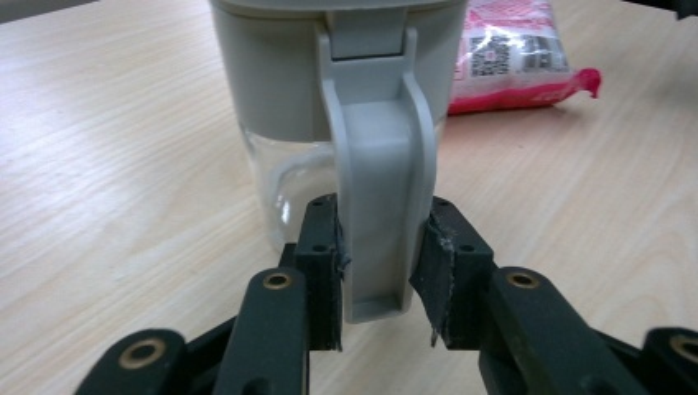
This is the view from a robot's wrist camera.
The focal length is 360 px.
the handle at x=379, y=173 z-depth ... 0.078m
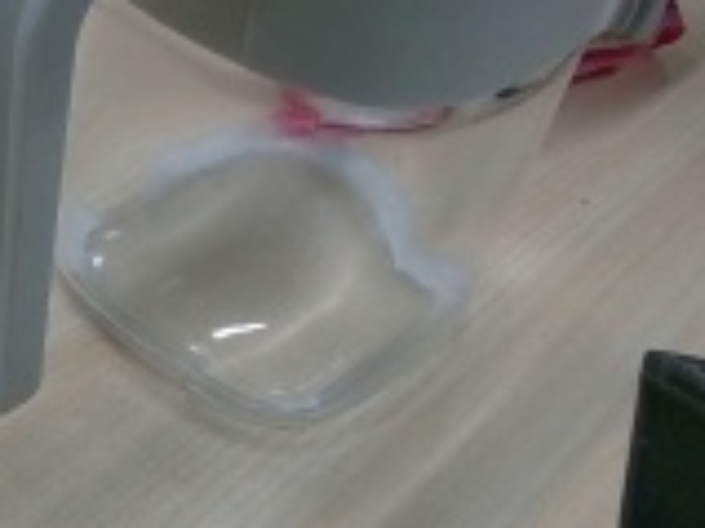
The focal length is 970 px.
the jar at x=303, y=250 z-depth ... 0.209m
